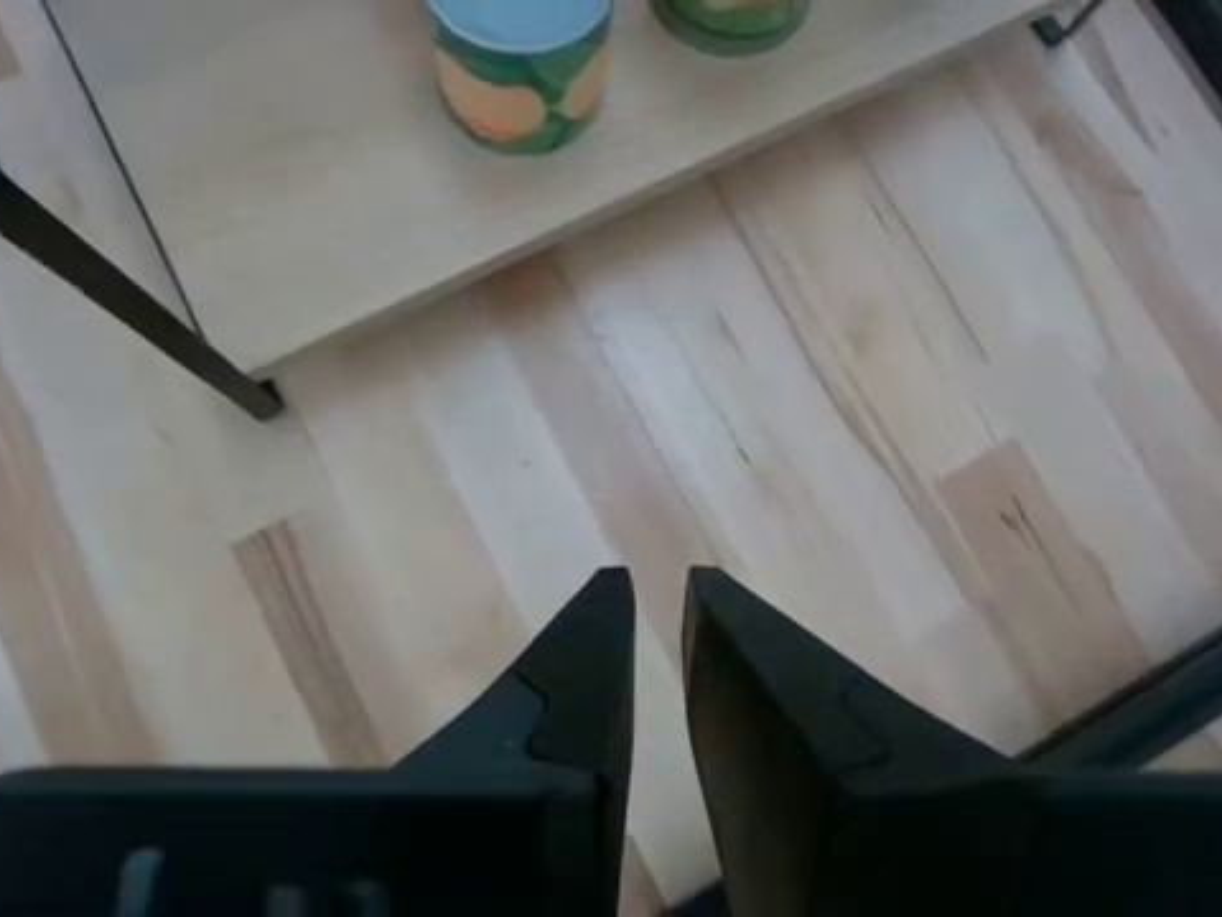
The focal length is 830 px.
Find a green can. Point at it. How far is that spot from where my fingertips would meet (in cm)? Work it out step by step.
Where the fingertips would meet: pixel (663, 605), depth ≈ 10.9 cm
Green can: pixel (525, 54), depth ≈ 25.4 cm
Forward = object depth - fingertip depth = 25.4 - 10.9 = 14.5 cm
Right of the fingertips ≈ -2.8 cm
Down from the fingertips ≈ -14.4 cm
Straight-line distance = sqrt(forward^2 + right^2 + down^2) = sqrt(14.5^2 + (-2.8)^2 + (-14.4)^2) = 20.6 cm
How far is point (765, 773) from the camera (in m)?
0.07
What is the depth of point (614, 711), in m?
0.07
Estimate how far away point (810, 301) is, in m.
0.35
